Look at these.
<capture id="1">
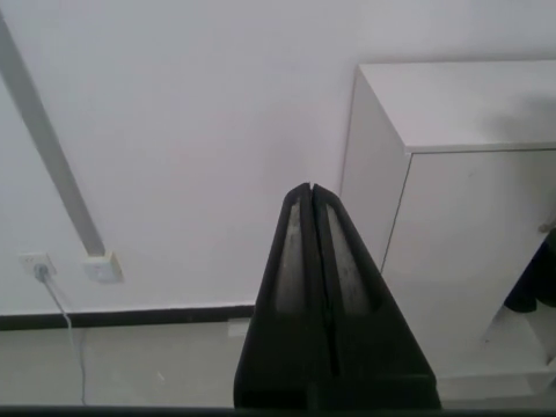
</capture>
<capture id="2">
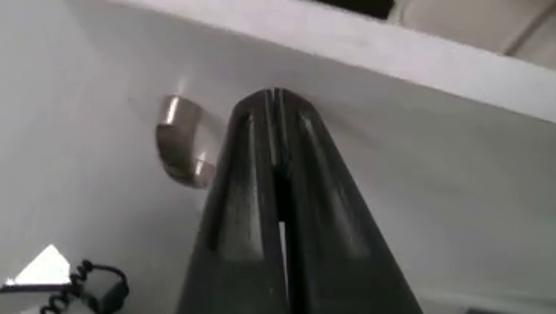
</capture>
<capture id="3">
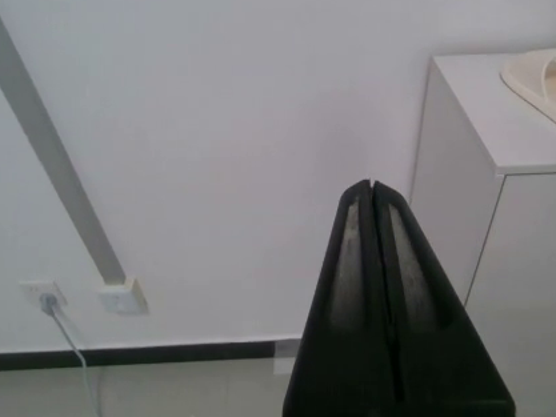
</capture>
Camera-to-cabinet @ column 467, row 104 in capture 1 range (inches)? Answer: That's 20.6 inches.
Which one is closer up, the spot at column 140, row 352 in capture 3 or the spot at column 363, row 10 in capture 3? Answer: The spot at column 363, row 10 in capture 3, I think.
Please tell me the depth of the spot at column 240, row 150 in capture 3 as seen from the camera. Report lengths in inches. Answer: Looks like 27.8 inches.
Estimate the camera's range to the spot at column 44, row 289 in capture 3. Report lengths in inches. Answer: The spot at column 44, row 289 in capture 3 sits about 36.8 inches away.
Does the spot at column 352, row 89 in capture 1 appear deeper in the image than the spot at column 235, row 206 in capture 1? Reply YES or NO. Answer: NO
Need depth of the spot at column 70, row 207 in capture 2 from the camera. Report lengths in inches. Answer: Maybe 34.3 inches.
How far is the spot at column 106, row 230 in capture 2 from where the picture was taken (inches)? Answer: 34.1 inches.
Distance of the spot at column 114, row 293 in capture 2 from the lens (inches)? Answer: The spot at column 114, row 293 in capture 2 sits about 31.2 inches away.
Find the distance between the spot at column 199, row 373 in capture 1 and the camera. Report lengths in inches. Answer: It's roughly 39.7 inches from the lens.
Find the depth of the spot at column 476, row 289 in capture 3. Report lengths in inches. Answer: That's 19.0 inches.
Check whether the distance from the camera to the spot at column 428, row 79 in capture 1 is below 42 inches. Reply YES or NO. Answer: YES
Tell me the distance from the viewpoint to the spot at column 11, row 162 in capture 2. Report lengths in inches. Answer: Depth: 34.8 inches.
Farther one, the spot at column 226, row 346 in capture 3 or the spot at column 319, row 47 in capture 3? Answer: The spot at column 226, row 346 in capture 3, it's more distant.
